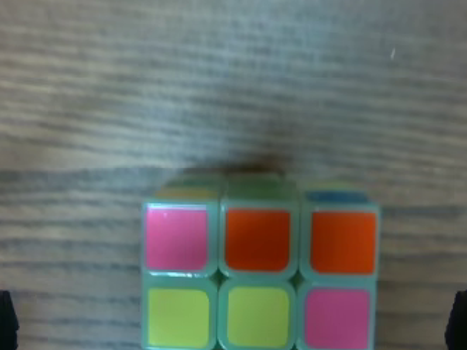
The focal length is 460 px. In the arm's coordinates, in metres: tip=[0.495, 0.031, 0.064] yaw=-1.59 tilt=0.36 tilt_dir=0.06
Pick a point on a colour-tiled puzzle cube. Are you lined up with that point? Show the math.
Colour-tiled puzzle cube: pixel (261, 243)
Spot straight below the gripper: (225, 293)
Offset right in the picture ≈ 0.008 m
Offset up in the picture ≈ 0.012 m
Picture right, in the arm's axes = (cos(yaw), sin(yaw)) = (cos(-1.59), sin(-1.59)) = (-0.019, -1.000)
Picture up, in the arm's axes = (-sin(yaw), cos(yaw)) = (1.000, -0.019)
Move = offset right · picture right + offset up · picture up = 0.008 · (-0.019, -1.000) + 0.012 · (1.000, -0.019) = (0.012, -0.008) m
Target = tip + move = (0.495, 0.031) + (0.012, -0.008) = (0.507, 0.023) m
Length of the move = √(0.012² + (-0.008)²) = 0.014 m
Lined up (within 0.02 m)? 0.014 < 0.02, so yes
